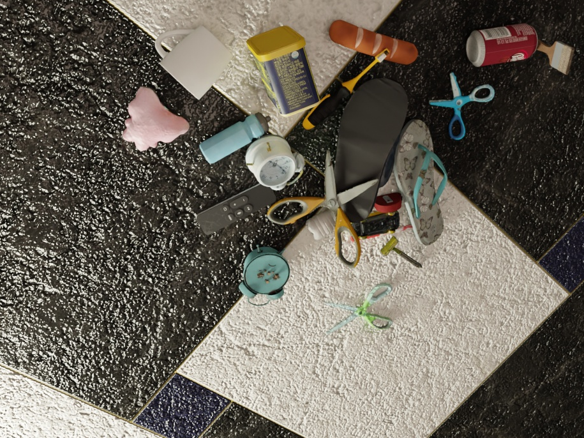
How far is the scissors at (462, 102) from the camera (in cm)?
111.1
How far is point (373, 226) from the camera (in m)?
1.137
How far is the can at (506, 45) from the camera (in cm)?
105.2
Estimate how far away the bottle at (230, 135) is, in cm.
100.4
